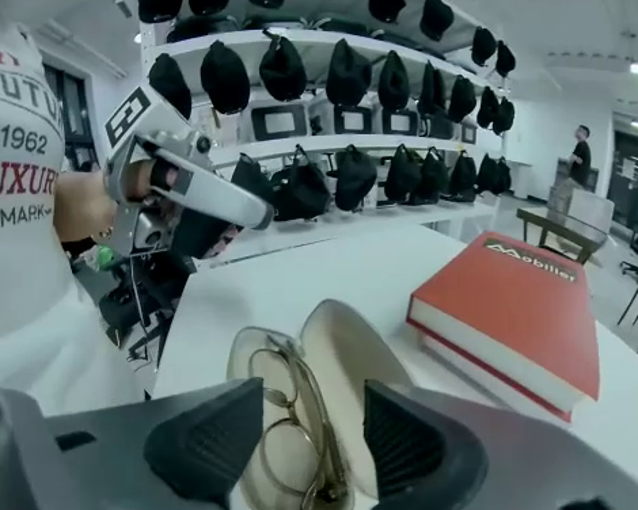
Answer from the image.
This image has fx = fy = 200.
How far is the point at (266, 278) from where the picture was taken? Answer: 36.6 cm
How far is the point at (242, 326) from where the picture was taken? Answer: 25.6 cm
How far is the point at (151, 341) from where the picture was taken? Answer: 107.7 cm
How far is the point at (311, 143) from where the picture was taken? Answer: 71.8 cm
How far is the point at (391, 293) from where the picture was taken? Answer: 29.1 cm
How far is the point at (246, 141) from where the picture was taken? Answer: 79.0 cm
